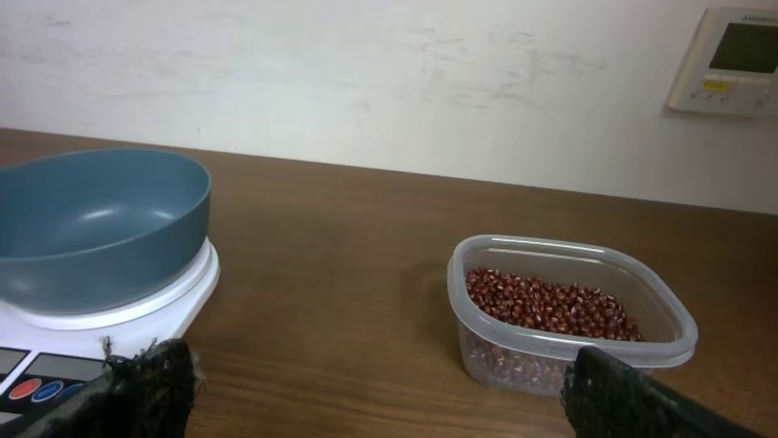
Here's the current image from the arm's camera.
How far left/right must the TCP travel to sit in line with the scale at x=52, y=354? A rough figure will do.
Answer:
0.22 m left
Would you say the bowl at x=103, y=208 is left or right of the gripper?
Answer:
Left
Along the approach axis only, how far from the fingertips to the scale at x=52, y=354? A rough figure will do.
Answer:
0.12 m
Please estimate how far the bowl at x=103, y=208 lies ahead of the gripper tips along its pointing axis. A rough figure will do.
Answer:
0.25 m
